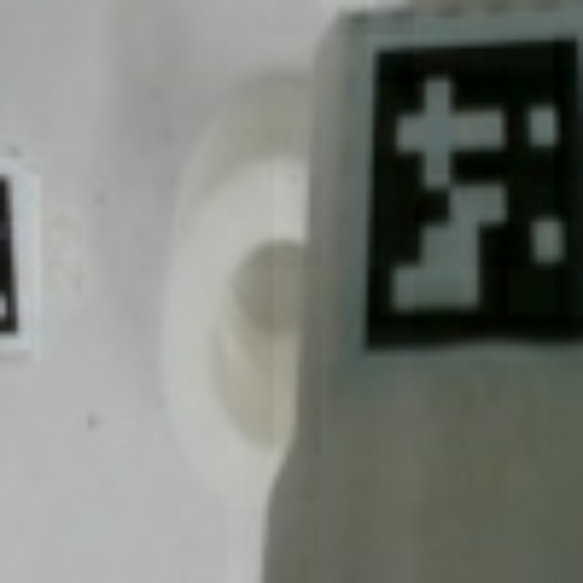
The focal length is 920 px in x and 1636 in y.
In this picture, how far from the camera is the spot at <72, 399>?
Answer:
8.0 inches
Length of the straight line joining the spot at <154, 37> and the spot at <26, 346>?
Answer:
1.8 inches
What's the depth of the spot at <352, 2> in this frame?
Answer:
7.3 inches
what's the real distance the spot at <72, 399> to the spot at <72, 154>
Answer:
1.2 inches
